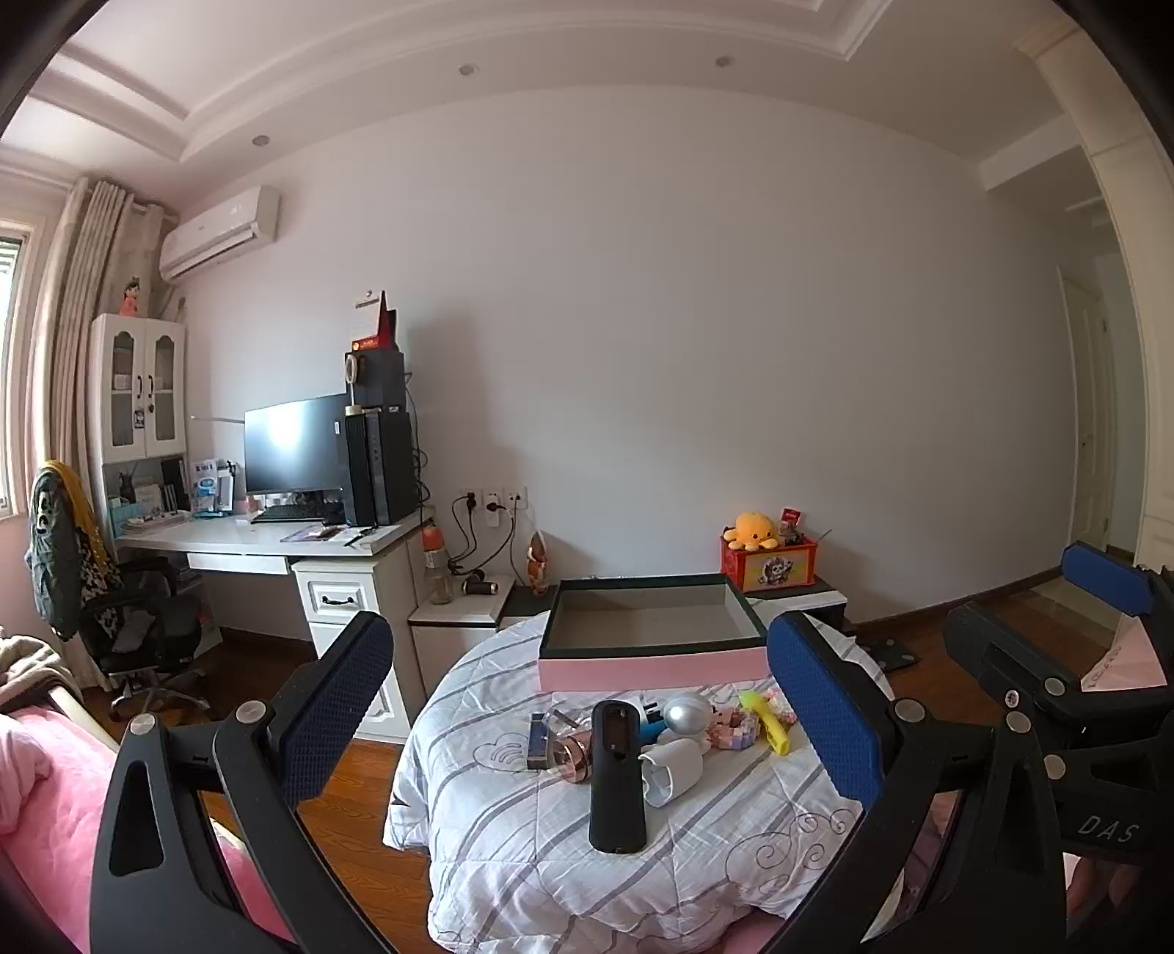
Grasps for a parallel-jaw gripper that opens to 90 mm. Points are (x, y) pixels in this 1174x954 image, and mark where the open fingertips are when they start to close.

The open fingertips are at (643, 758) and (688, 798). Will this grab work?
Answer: Yes

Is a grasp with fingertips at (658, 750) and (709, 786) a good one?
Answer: Yes

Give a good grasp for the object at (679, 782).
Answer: [[640, 793], [704, 751]]

